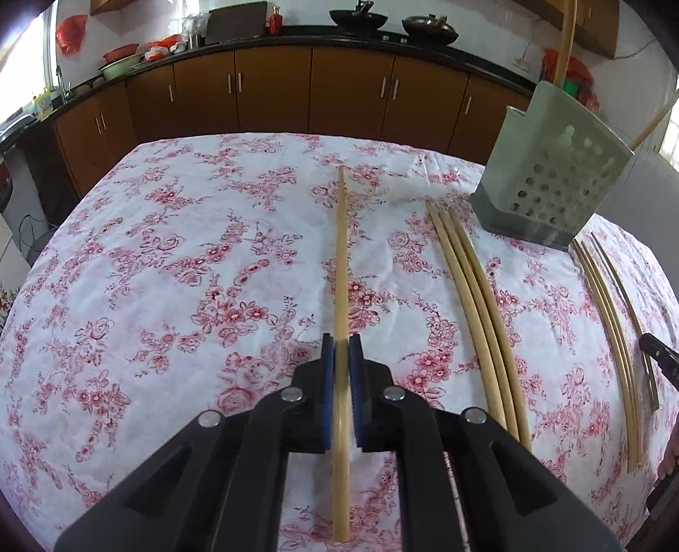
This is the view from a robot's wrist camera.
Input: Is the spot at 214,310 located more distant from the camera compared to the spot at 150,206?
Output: No
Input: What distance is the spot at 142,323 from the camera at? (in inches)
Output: 4.7
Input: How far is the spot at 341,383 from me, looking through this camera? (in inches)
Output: 4.5
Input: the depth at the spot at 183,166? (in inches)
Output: 9.0
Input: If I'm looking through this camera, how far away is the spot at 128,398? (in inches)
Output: 3.6
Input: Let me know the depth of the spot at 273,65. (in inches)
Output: 35.9
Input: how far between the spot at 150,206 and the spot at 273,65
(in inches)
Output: 46.2
